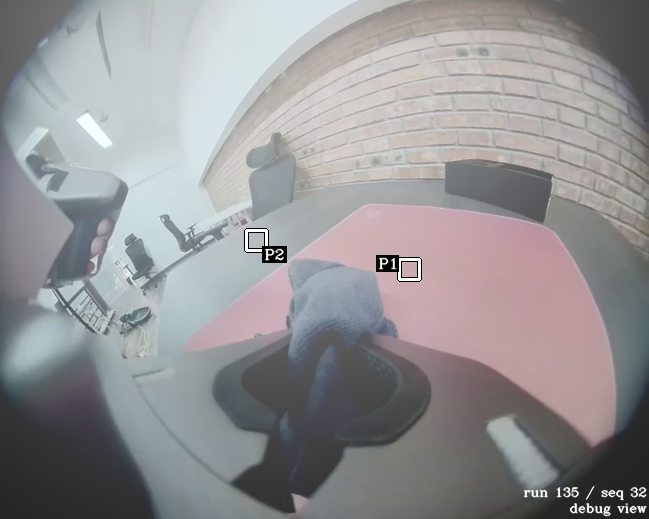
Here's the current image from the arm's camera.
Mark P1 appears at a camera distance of 154 millimeters.
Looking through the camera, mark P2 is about 352 millimeters away.
